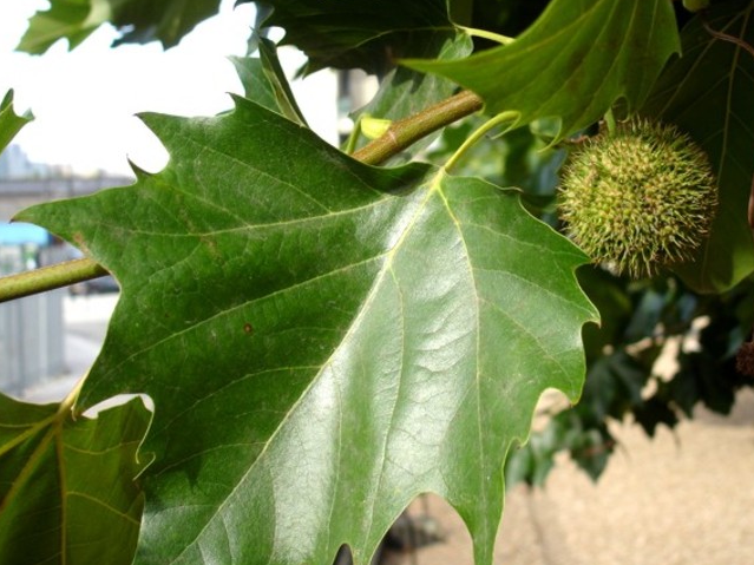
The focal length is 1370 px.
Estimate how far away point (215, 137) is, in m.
0.254
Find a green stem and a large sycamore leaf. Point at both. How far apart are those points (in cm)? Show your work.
Green stem: at (419, 127), depth ~ 27.0 cm
Large sycamore leaf: at (738, 120), depth ~ 31.7 cm
Gap across the image ~ 7.3 cm
Depth gap = 31.7 - 27.0 = 4.7 cm
Distance = sqrt(gap across the image**2 + depth gap**2) = sqrt(7.3**2 + 4.7**2) = 8.7 cm
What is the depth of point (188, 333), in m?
0.248
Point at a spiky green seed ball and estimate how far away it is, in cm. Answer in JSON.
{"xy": [637, 197], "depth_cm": 28.4}
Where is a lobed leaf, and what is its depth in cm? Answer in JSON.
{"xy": [583, 33], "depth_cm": 22.5}
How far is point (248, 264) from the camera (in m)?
0.252
